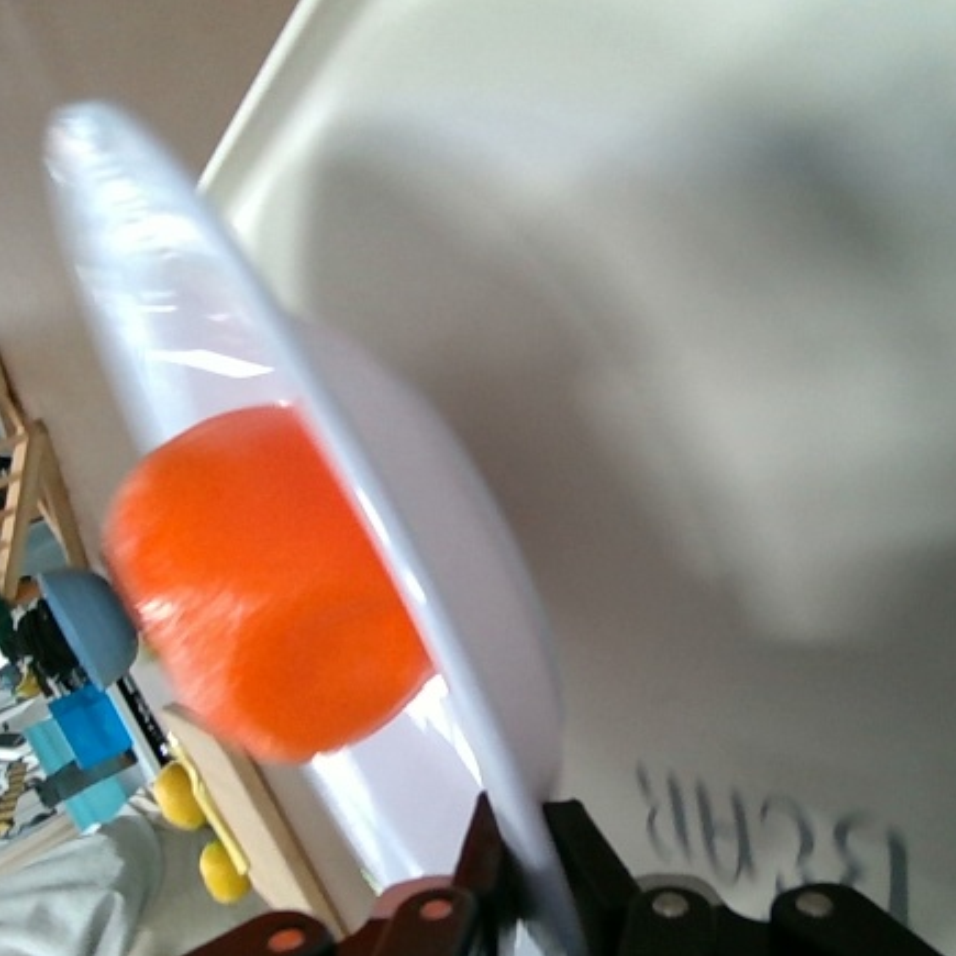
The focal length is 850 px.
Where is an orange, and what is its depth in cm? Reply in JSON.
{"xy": [249, 568], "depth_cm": 14.4}
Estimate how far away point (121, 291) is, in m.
0.180
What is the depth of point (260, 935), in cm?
10.8
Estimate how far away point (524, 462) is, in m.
0.197
